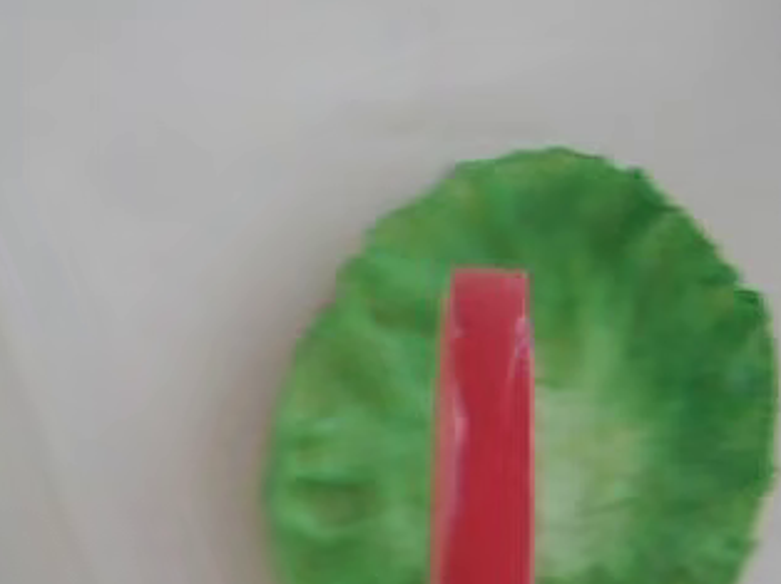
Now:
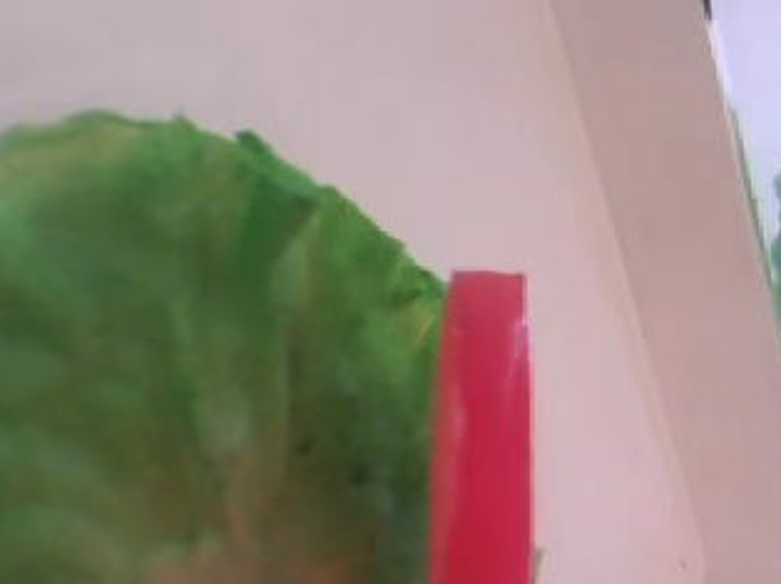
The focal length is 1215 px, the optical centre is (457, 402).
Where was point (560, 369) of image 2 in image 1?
out of view
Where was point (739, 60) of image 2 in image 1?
out of view
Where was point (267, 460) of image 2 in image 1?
[612, 356]
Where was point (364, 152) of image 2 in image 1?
[715, 201]
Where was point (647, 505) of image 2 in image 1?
out of view
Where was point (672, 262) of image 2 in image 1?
out of view
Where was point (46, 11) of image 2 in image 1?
[543, 97]
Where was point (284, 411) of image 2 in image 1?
[628, 330]
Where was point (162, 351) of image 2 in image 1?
[566, 278]
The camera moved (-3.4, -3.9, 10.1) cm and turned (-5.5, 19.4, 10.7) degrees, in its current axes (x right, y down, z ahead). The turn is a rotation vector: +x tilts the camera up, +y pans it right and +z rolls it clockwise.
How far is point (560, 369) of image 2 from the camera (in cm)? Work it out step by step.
In image 1: out of view, so can't triangulate
Estimated depth ≈ 21.6 cm
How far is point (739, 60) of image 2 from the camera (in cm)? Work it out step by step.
In image 1: out of view, so can't triangulate
Estimated depth ≈ 22.0 cm
